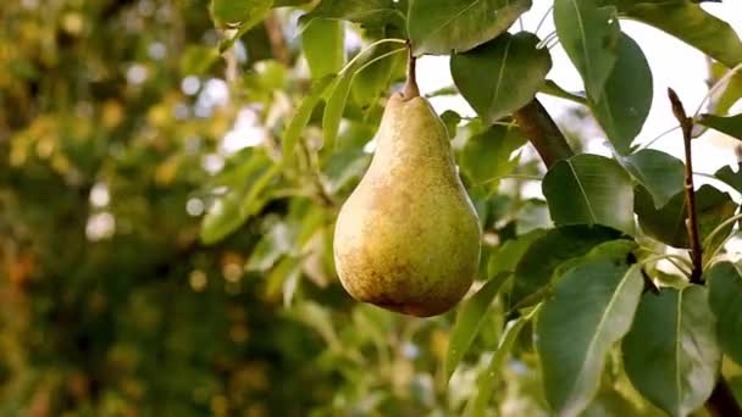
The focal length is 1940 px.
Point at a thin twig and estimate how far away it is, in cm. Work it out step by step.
Position in the image: (690, 185)
Opposite edges: (670, 88), (699, 283)
Size in pixels = sqrt((699 - 670)**2 + (283 - 88)**2) = 197 px
Physical size ~ 9.0 cm
Distance = focal length * physical size / size in pixels = 1940 * 9.0 / 197 = 88.6 cm
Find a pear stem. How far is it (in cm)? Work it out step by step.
Position in the image: (411, 77)
Opposite edges: (410, 44), (410, 99)
Size in pixels = 99 - 44 = 55 px
Physical size ~ 2.8 cm
Distance = focal length * physical size / size in pixels = 1940 * 2.8 / 55 = 98.8 cm
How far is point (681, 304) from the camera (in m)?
0.884
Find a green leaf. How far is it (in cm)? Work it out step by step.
Position in the image: (624, 99)
Opposite edges: (616, 150), (632, 39)
Size in pixels = sqrt((632 - 616)**2 + (150 - 39)**2) = 112 px
Physical size ~ 5.2 cm
Distance = focal length * physical size / size in pixels = 1940 * 5.2 / 112 = 90.1 cm
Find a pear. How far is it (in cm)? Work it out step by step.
Position in the image: (409, 218)
Opposite edges: (407, 313), (409, 79)
Size in pixels = sqrt((409 - 407)**2 + (313 - 79)**2) = 234 px
Physical size ~ 10.8 cm
Distance = focal length * physical size / size in pixels = 1940 * 10.8 / 234 = 89.5 cm
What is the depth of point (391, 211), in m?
0.895
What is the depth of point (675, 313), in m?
0.879
